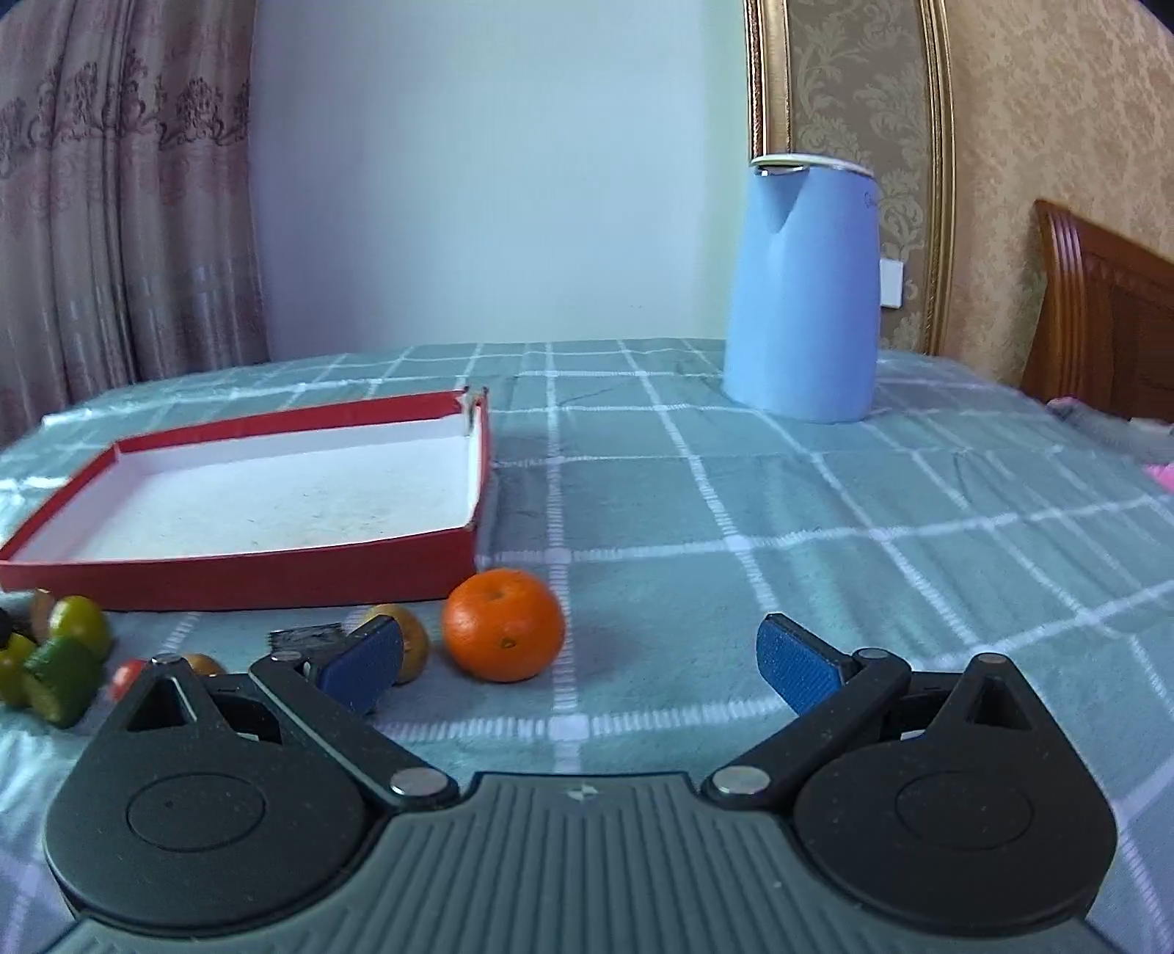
In a horizontally flipped copy of this image, which side of the light blue kettle would the orange seen at (503, 624) be on, left or right?
Answer:
right
After mirroring the image left-to-right, which would appear higher, the light blue kettle or the orange seen at (503, 624)?
Answer:
the light blue kettle
Flicking between left and right images of a stereo camera here, which would appear to jump less: the orange seen at (503, 624) or the light blue kettle?
Answer:
the light blue kettle
Would the lens need a longer focus distance for the light blue kettle than for the orange seen at (503, 624)?
Answer:
yes
To touch the orange seen at (503, 624) and then the light blue kettle, should the gripper travel to the right or left?
Answer:
right
Which would leave more of the scene visible when the robot holds it up to its camera, the orange seen at (503, 624) or the light blue kettle?
Answer:
the orange
